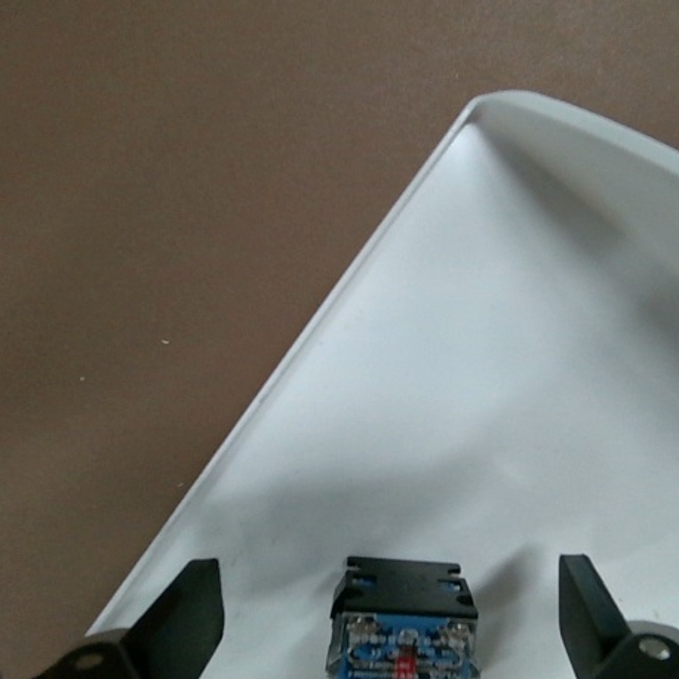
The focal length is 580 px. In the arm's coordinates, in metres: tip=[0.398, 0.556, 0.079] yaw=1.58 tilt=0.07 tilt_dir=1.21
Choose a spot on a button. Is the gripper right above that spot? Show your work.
Button: pixel (402, 630)
Where the gripper would land: (389, 567)
Error right in the image ≈ 0.003 m
Error up in the image ≈ -0.003 m
Image right, in the arm's axes = (cos(yaw), sin(yaw)) = (cos(1.58), sin(1.58)) = (-0.009, 1.000)
Image up, in the arm's axes = (-sin(yaw), cos(yaw)) = (-1.000, -0.009)
Move = error right × image right + error up × image up = 0.003 × (-0.009, 1.000) + (-0.003) × (-1.000, -0.009) = (0.003, 0.003) m
New position = tip + move = (0.398, 0.556) + (0.003, 0.003) = (0.401, 0.559) m
Distance to move = √(0.003² + 0.003²) = 0.004 m
Lined up (within 0.02 m)? 0.004 < 0.02, so yes
